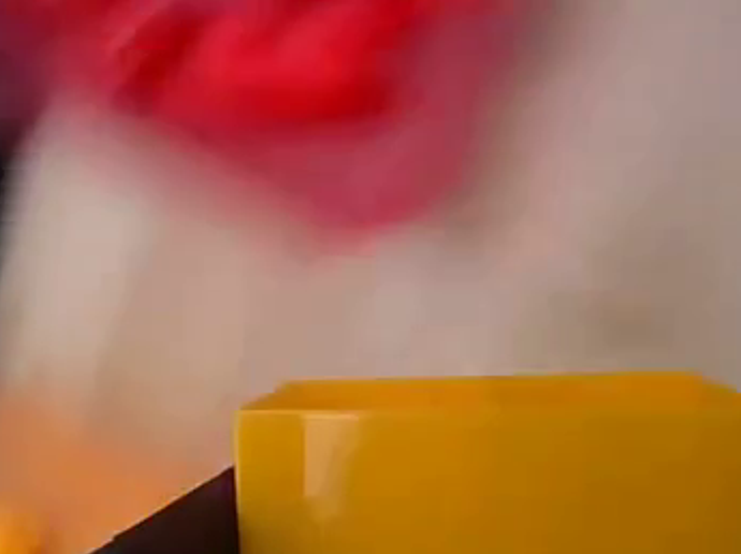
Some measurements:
The distance from the gripper fingertips to the yellow block at column 507, row 542 is what? In cm, please.
around 3.5cm
